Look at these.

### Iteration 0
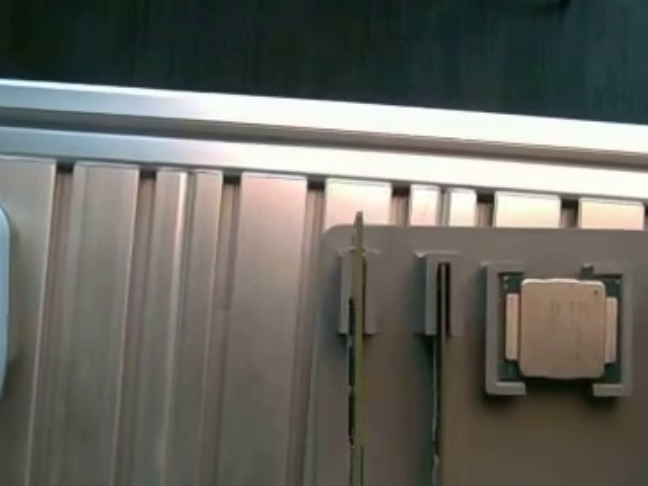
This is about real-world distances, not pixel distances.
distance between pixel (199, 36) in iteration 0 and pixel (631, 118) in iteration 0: 0.738 m
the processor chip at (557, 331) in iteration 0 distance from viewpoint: 0.302 m

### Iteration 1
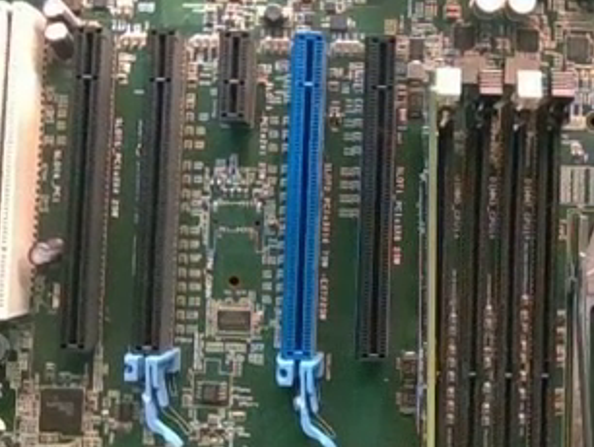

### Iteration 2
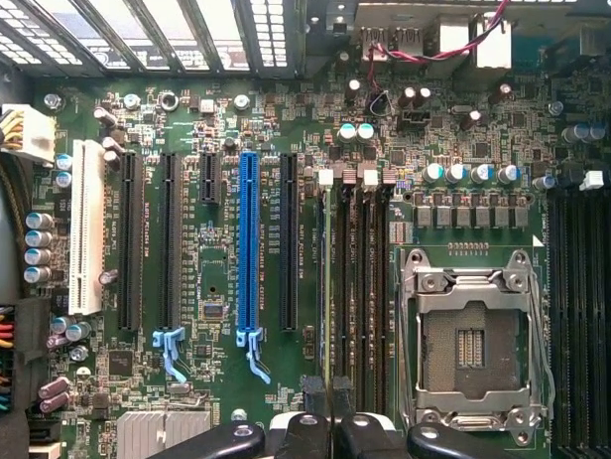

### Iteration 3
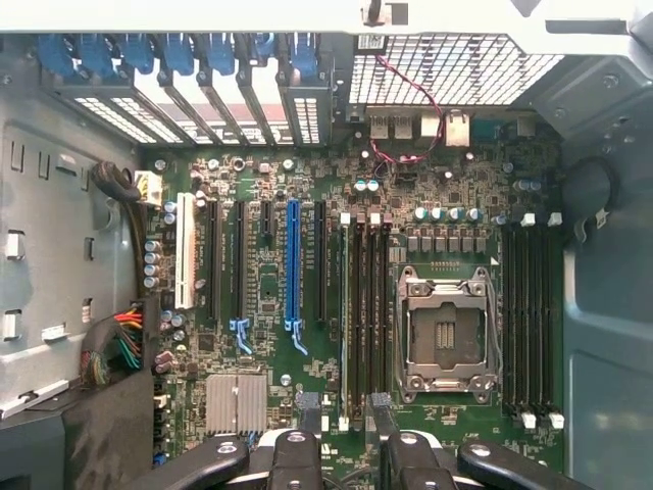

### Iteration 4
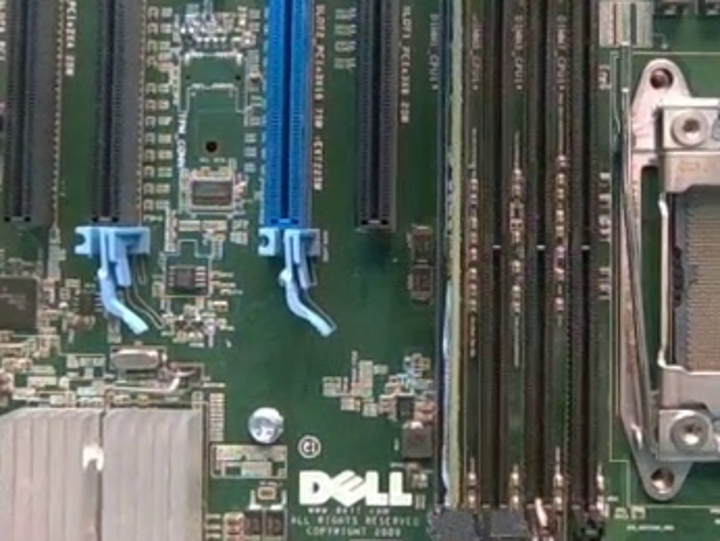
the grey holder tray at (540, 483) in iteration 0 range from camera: 0.307 m

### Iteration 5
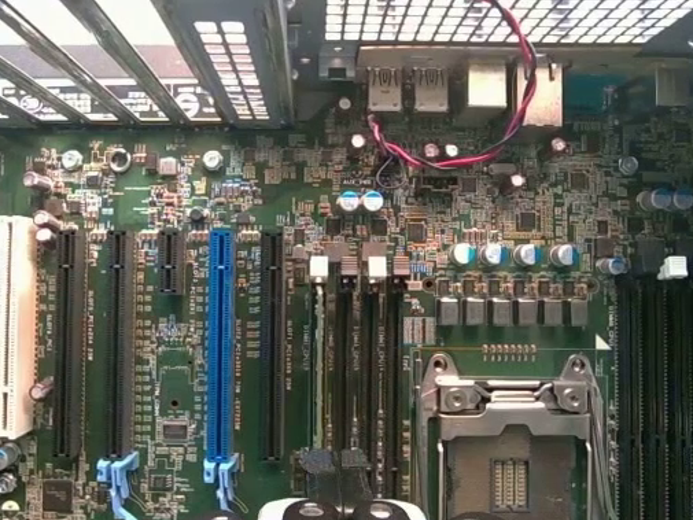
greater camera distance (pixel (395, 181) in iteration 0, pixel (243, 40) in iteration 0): pixel (243, 40) in iteration 0
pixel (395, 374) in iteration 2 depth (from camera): 0.201 m
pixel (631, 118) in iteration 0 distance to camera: 1.198 m
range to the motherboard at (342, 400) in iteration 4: 0.197 m
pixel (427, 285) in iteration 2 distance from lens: 0.201 m
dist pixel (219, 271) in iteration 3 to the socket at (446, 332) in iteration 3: 0.179 m
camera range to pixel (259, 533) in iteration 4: 0.200 m
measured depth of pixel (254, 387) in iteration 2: 0.201 m
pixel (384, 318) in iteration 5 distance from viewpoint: 0.219 m
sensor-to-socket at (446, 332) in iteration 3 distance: 0.305 m
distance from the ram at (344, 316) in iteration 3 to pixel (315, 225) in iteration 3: 0.072 m
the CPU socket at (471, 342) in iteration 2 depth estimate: 0.202 m
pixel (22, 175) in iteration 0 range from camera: 0.334 m
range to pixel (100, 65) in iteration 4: 0.196 m
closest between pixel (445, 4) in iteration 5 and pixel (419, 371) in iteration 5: pixel (445, 4) in iteration 5
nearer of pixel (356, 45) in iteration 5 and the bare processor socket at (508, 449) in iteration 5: pixel (356, 45) in iteration 5
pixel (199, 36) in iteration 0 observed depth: 1.197 m
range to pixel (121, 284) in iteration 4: 0.189 m
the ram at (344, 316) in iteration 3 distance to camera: 0.298 m
